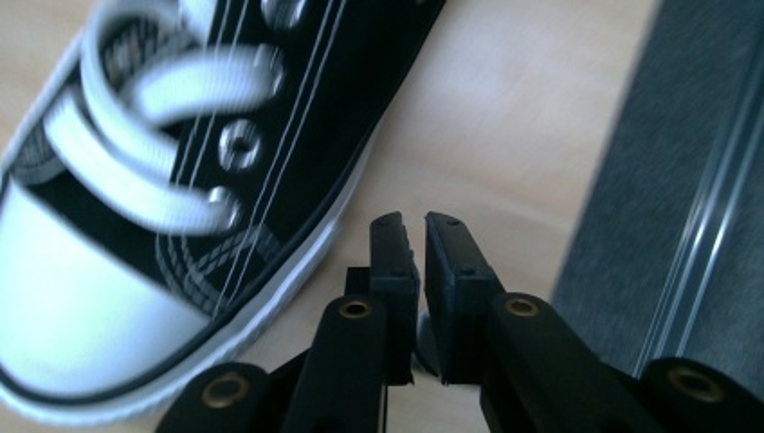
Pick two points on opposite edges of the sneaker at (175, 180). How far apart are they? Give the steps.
Physical size ≈ 11.3 cm
Opposite edges: (31, 113), (323, 250)
Size in the image = √((323 - 31)² + (250 - 113)²) = 323 px
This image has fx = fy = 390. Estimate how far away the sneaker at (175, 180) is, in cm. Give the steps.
Depth = focal length · physical size / size in the image = 390 · 11.3 / 323 = 13.6 cm
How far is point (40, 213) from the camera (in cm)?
13.5
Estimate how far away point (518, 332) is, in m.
0.06
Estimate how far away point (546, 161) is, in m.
0.14
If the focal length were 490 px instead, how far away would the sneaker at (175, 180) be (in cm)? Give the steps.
Depth = focal length · physical size / size in the image = 490 · 11.3 / 323 = 17.1 cm
